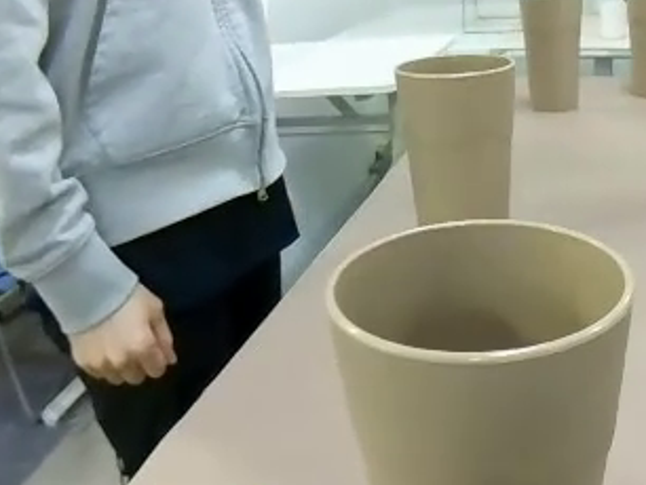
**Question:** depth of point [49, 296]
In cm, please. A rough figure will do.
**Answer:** 66

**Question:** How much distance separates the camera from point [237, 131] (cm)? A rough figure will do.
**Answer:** 75

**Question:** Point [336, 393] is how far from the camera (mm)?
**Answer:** 454

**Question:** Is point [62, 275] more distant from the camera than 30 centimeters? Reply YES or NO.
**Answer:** YES

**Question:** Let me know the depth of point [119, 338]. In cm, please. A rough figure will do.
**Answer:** 67

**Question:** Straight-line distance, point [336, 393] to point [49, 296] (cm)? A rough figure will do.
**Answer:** 33

